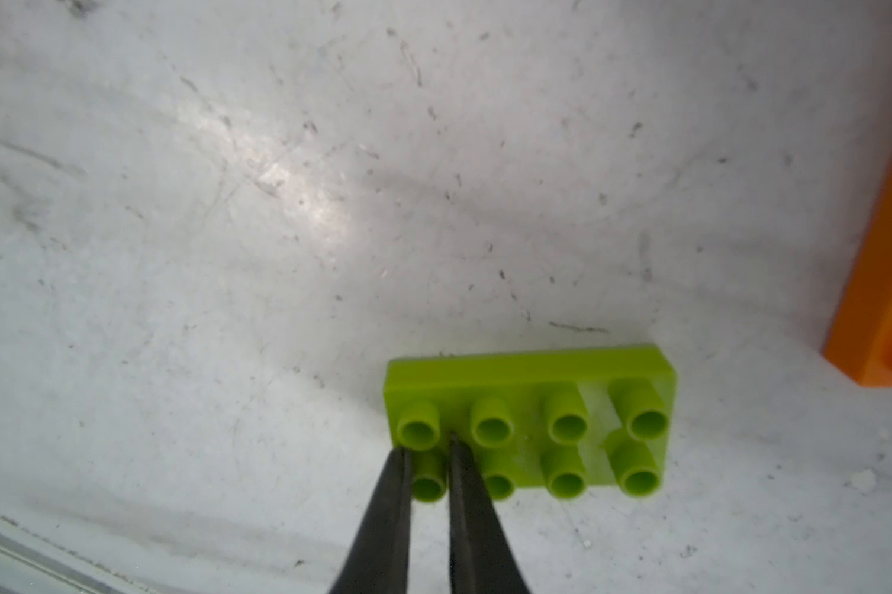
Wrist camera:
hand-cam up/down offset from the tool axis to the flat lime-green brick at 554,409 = up 1.9 cm
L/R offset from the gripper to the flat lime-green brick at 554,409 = right 2.5 cm
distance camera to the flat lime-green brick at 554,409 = 8.6 cm
